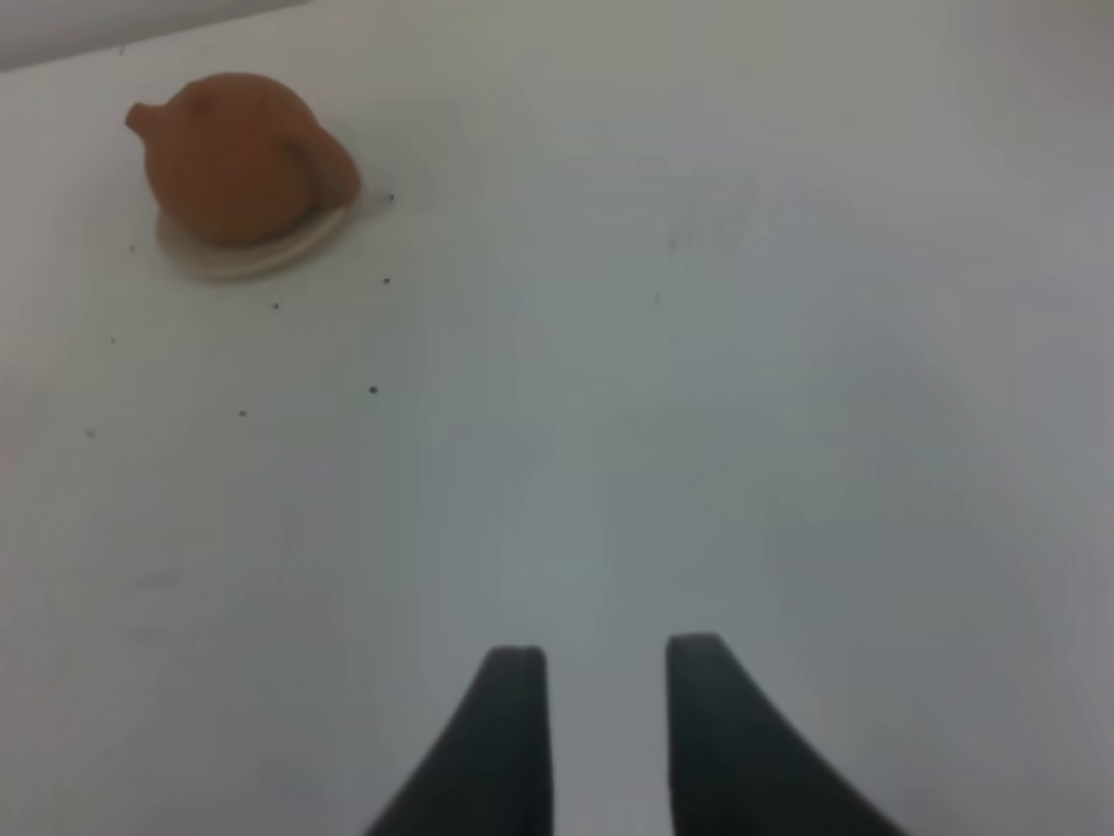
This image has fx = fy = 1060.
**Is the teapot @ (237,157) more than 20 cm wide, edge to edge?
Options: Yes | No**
No

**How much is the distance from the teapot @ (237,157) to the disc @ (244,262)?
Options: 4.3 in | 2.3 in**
2.3 in

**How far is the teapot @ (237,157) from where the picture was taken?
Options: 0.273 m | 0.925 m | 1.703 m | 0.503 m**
0.503 m

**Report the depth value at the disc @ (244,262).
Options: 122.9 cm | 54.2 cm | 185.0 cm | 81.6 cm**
54.2 cm

